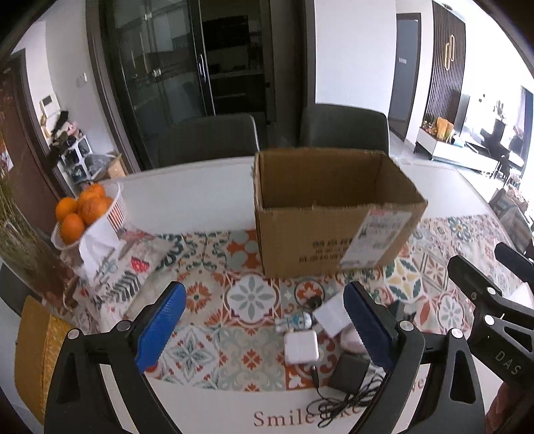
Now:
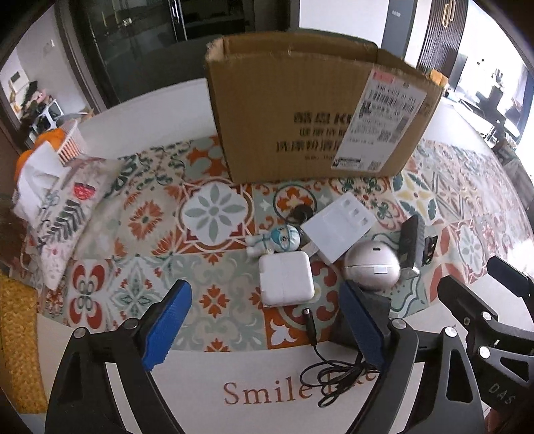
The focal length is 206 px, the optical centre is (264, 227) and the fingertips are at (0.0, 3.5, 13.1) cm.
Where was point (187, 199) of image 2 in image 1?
[231, 286]
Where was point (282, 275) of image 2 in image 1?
[299, 345]
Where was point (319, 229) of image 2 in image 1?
[325, 314]
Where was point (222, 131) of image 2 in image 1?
[263, 250]
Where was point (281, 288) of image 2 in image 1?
[297, 353]
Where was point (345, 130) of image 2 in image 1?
[347, 247]
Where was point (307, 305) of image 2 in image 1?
[314, 363]
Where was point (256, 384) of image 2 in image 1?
[276, 413]
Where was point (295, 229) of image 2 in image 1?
[308, 315]
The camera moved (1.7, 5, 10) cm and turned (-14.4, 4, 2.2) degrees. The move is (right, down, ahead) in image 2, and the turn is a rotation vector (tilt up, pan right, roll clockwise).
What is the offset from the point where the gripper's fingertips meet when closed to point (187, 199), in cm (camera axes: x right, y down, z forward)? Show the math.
Same point in image 1: (231, 286)
Lens distortion: too large to triangulate
Depth ≈ 23.8 cm
Right of the camera ≈ -9.4 cm
Down from the camera ≈ -3.4 cm
Offset = (right, down, depth) − fingertips = (-9.4, -3.4, 23.8) − (0.0, 3.5, 13.1) = (-9.4, -6.9, 10.7) cm
Would closing now pinch that exact spot? no
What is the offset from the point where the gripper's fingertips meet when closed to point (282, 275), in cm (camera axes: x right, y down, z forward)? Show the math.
Same point in image 1: (299, 345)
Lens distortion: too large to triangulate
Depth ≈ 16.6 cm
Right of the camera = (x − centre x) × depth ÷ focal length = (282 − 264) × 16.6 ÷ 206 = 1.5 cm
Down from the camera = (y − centre y) × depth ÷ focal length = (275 − 227) × 16.6 ÷ 206 = 3.9 cm
Offset = (right, down, depth) − fingertips = (1.5, 3.9, 16.6) − (0.0, 3.5, 13.1) = (1.5, 0.4, 3.5) cm
Would closing now pinch that exact spot? no
